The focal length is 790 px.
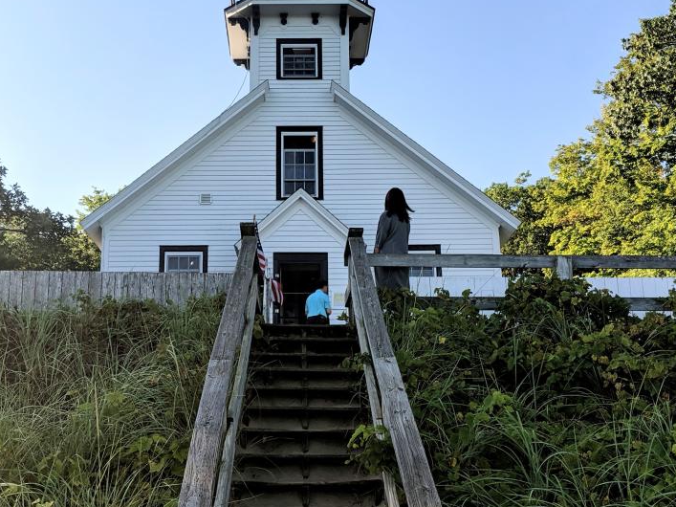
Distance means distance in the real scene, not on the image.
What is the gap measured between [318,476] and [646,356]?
252cm

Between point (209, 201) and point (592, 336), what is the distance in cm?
1055

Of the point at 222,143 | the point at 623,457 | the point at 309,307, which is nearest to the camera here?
the point at 623,457

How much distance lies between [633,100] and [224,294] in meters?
17.0

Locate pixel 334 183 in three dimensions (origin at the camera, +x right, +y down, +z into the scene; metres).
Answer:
(-0.09, -1.40, 15.77)

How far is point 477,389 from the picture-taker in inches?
223

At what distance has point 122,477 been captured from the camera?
192 inches

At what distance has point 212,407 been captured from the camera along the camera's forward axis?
166 inches

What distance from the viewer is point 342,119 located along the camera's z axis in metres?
16.1

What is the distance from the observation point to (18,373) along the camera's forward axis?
641 centimetres

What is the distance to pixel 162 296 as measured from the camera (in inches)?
402

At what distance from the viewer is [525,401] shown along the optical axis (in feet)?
18.7

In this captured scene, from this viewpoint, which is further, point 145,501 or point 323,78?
point 323,78

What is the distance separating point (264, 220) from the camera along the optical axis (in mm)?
14899

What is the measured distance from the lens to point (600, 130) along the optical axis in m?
24.4

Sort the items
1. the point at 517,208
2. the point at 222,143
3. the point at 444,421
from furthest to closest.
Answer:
the point at 517,208 → the point at 222,143 → the point at 444,421

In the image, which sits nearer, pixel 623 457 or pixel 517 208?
pixel 623 457

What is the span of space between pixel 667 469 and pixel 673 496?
327 mm

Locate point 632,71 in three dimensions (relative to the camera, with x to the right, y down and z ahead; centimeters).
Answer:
(820, -509, 2265)

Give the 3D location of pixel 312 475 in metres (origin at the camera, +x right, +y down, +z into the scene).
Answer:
(-0.18, 1.48, 5.29)

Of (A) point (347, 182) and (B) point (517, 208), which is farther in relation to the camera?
(B) point (517, 208)

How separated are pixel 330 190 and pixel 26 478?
1141 cm

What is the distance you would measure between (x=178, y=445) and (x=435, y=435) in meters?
1.63
